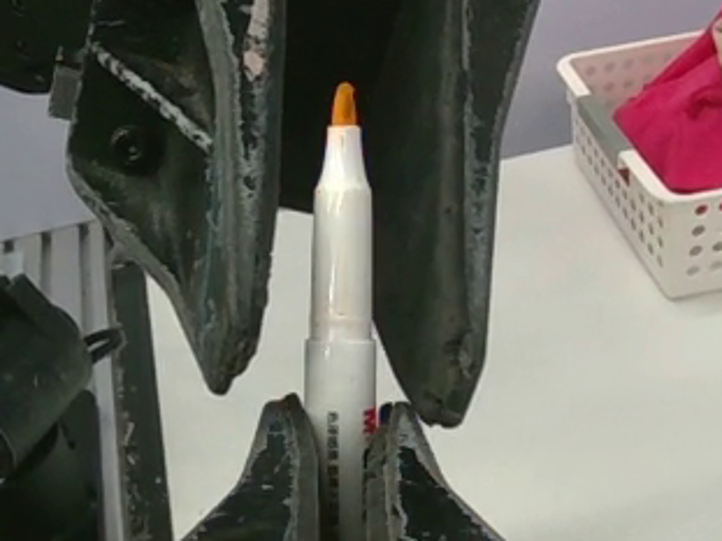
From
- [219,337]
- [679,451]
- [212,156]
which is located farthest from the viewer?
[679,451]

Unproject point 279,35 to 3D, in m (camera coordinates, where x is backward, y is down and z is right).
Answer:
(-0.145, -0.033, -0.012)

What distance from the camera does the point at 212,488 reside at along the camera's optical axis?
0.563 metres

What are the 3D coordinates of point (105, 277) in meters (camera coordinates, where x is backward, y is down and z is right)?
(-0.744, 0.006, -0.189)

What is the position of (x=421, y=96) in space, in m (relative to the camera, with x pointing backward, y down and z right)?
(-0.162, -0.028, 0.010)

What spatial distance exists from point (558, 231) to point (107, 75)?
0.574m

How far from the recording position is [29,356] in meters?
0.469

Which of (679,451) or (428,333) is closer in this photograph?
(428,333)

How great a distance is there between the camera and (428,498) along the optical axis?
10.3 cm

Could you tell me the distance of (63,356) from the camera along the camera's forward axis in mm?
486

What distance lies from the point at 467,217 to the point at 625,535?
15.76 inches

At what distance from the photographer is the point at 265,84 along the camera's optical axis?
0.460ft

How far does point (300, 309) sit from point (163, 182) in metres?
0.513

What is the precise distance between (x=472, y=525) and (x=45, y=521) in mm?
463

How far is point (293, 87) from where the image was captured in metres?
0.188

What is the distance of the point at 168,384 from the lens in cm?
64.0

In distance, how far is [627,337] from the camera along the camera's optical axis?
2.025 ft

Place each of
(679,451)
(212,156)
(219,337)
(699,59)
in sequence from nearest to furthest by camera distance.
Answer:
(219,337), (212,156), (679,451), (699,59)

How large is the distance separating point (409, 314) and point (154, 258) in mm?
44

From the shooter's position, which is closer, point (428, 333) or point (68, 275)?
point (428, 333)

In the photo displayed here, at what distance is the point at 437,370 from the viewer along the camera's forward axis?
5.37 inches

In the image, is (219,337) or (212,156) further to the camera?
(212,156)

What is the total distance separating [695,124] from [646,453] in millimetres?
247
